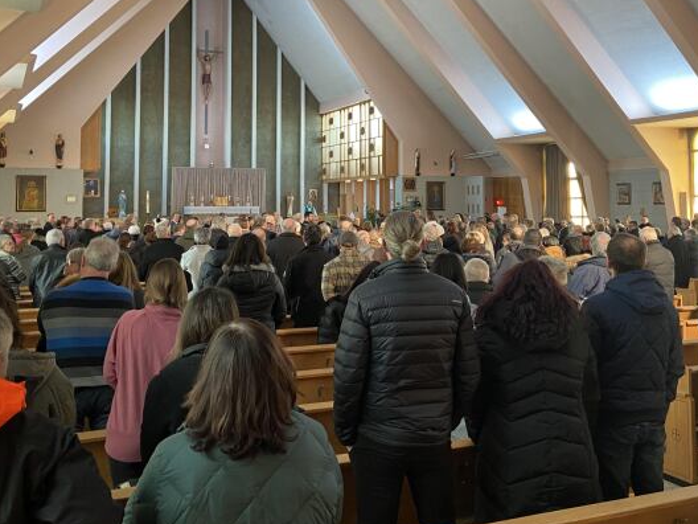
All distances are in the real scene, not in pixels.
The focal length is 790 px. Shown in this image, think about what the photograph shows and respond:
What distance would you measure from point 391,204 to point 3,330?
2246 cm

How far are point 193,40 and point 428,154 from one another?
9.05 metres

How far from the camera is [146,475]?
1.96 metres

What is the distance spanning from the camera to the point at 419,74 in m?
21.9

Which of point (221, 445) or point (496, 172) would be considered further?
point (496, 172)

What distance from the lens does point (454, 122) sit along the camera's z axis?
76.1 feet

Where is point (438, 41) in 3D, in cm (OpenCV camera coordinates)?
(216, -532, 1897)

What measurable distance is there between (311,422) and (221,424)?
0.27m

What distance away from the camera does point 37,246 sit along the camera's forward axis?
961 cm

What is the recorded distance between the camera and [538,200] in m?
21.3

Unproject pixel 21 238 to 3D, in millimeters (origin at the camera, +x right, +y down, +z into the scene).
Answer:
(-3898, -277, 9456)

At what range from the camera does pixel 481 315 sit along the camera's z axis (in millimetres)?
3011

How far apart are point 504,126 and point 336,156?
747 cm

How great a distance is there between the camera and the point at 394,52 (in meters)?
21.9

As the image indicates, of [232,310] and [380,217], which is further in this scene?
[380,217]

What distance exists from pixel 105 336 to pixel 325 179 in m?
24.1

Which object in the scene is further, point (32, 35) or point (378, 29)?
point (378, 29)

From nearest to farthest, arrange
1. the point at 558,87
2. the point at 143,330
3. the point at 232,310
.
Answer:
the point at 232,310 → the point at 143,330 → the point at 558,87

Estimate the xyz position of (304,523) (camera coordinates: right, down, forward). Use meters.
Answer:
(-0.11, 0.63, 1.90)

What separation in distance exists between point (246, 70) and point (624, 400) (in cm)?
2487

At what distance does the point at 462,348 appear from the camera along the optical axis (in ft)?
9.91

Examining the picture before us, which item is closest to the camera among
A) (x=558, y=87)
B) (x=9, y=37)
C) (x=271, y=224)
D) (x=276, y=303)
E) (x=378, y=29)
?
(x=276, y=303)

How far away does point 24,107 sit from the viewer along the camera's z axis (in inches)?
820
